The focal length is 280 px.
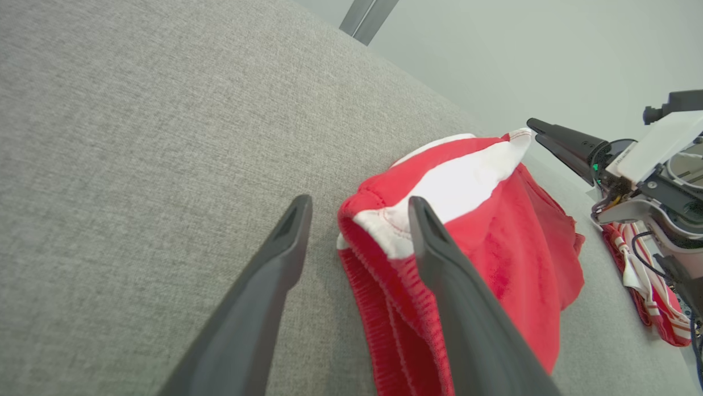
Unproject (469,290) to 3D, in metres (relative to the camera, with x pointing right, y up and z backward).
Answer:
(0.029, -0.023, -0.069)

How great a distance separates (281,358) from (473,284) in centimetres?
8.3

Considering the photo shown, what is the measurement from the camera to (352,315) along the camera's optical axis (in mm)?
134

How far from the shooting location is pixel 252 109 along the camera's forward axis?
0.159m

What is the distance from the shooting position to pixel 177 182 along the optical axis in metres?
0.119

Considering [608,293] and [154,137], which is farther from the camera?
[608,293]

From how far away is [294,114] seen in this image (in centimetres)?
17.4

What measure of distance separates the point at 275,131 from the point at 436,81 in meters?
0.601

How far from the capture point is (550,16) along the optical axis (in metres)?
0.520

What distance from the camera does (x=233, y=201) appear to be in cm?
12.8

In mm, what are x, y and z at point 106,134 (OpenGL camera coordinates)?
(-103, 27, -112)

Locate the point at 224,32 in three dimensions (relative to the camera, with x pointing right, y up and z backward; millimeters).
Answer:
(-85, 110, -178)

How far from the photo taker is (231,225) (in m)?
0.123

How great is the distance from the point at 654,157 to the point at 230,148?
0.304 meters

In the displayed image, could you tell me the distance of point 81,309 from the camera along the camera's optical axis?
0.284 ft

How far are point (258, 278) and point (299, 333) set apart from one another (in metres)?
0.062

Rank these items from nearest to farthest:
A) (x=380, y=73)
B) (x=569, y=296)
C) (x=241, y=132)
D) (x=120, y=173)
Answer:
1. (x=120, y=173)
2. (x=241, y=132)
3. (x=569, y=296)
4. (x=380, y=73)

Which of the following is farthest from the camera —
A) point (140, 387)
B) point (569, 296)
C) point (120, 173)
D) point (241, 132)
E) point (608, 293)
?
point (608, 293)

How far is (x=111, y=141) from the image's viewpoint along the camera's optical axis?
0.112 meters

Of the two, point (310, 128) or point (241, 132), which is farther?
point (310, 128)

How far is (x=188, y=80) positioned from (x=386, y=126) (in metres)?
0.140

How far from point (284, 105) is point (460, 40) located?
0.556 metres

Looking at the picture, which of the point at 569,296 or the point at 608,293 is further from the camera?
the point at 608,293
